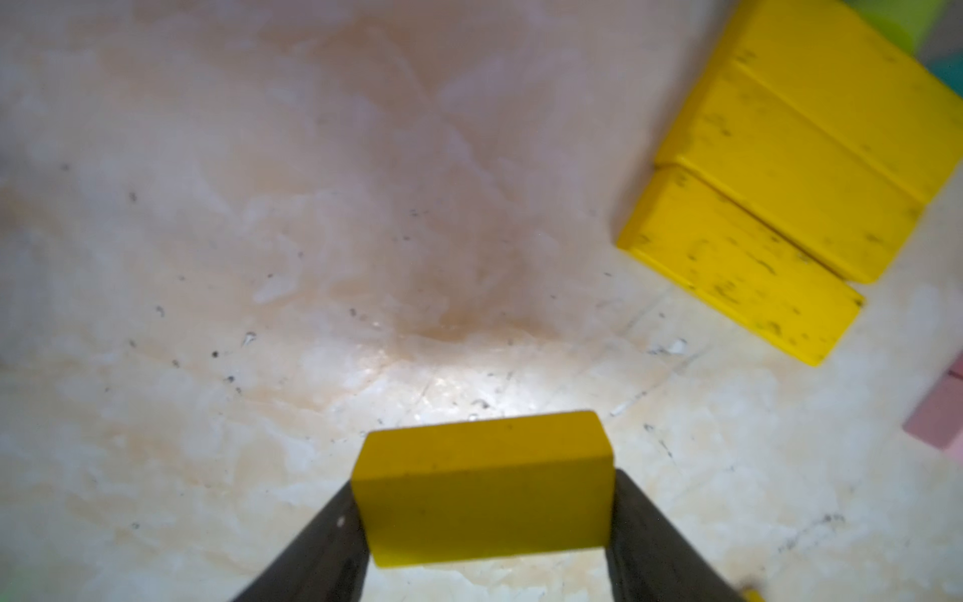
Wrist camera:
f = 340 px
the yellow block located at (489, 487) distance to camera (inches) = 3
